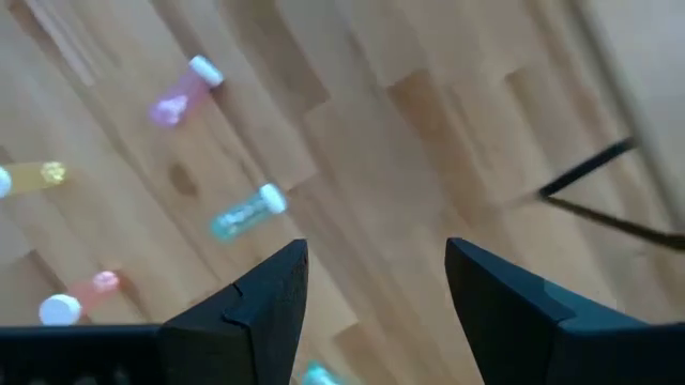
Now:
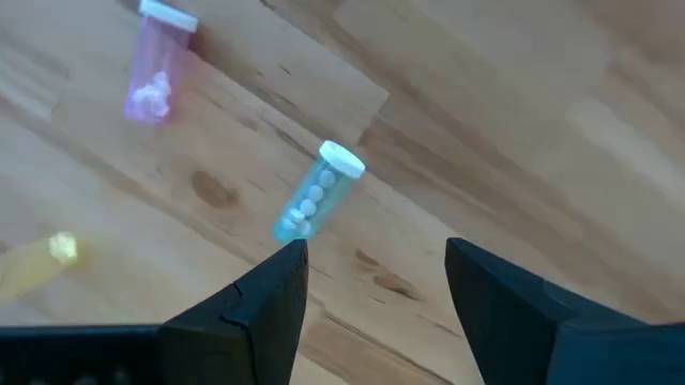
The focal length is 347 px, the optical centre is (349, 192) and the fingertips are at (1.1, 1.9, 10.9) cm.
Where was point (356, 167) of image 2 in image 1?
[279, 207]
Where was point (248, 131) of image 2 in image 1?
[222, 154]
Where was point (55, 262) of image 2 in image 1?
[41, 179]
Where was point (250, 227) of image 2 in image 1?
[196, 214]
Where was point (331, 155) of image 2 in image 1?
[266, 194]
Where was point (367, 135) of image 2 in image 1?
[294, 190]
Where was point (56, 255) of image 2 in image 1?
[44, 174]
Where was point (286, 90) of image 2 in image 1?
[258, 142]
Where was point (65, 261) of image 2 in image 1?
[50, 180]
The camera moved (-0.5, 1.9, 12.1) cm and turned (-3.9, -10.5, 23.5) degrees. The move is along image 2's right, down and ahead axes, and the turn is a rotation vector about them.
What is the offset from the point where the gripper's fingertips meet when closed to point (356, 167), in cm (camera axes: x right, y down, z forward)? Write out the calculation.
Match in image 1: (279, 207)
Lens distortion: small
Corrected for the turn = (279, 207) rotated by (3.9, 10.5, -23.5) degrees = (349, 197)
Shift in y = 197 - 167 = 30 px
Pixels from centre = 197 - 192 = 5 px
Depth = (focal length * move down - pixels from centre * move ahead) / shift = (347 * 1.9 - 5 * 12.1) / 30 = (659.3 - 60.5) / 30 = 598.8 / 30 = 20.0 cm
Right of the camera = (x - centre x) * depth / focal length = (356 - 349) * 20.0 / 347 = 0.4 cm
Down from the camera = (y - centre y) * depth / focal length = (167 - 192) * 20.0 / 347 = -1.4 cm
From the fingertips = (right, down, depth) - fingertips = (0.4, -1.4, 20.0) - (1.1, 1.9, 10.9) = (-0.7, -3.3, 9.1) cm
Would closing now pinch that exact spot? no
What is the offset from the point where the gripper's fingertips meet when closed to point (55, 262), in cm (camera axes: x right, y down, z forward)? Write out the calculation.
Match in image 1: (41, 179)
Lens distortion: small
Corrected for the turn = (41, 179) rotated by (3.9, 10.5, -23.5) degrees = (152, 255)
Shift in x = 152 - 55 = 97 px
Pixels from centre = 152 - 349 = -197 px
Depth = (focal length * move right - pixels from centre * move ahead) / shift = (347 * (-0.5) - (-197) * 12.1) / 97 = (-173.5 - (-2383.7)) / 97 = 2210.2 / 97 = 22.8 cm
Right of the camera ~ -19.6 cm
Down from the camera ~ 4.6 cm
From the fingertips = (right, down, depth) - fingertips = (-19.6, 4.6, 22.8) - (1.1, 1.9, 10.9) = (-20.7, 2.7, 11.9) cm
Would closing now pinch that exact spot? no
